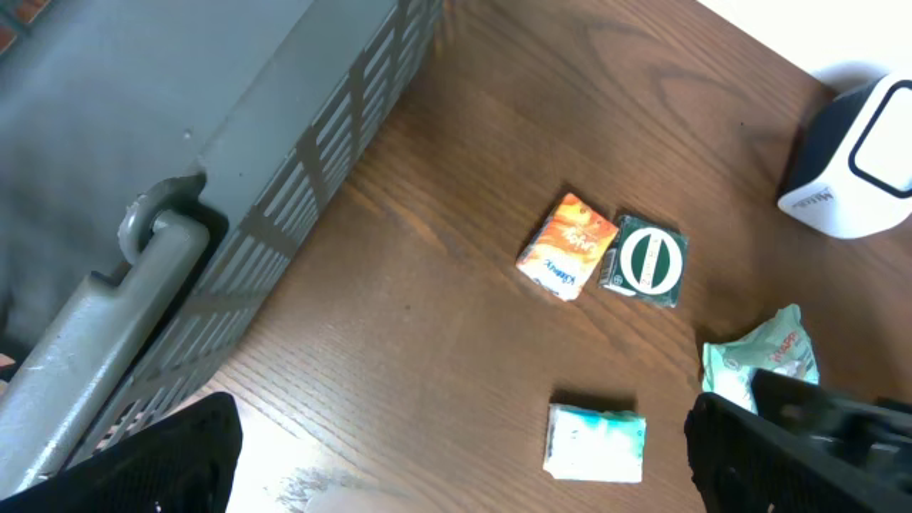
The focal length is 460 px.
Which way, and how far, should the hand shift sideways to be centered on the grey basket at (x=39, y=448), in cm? Left by 7.8 centimeters.
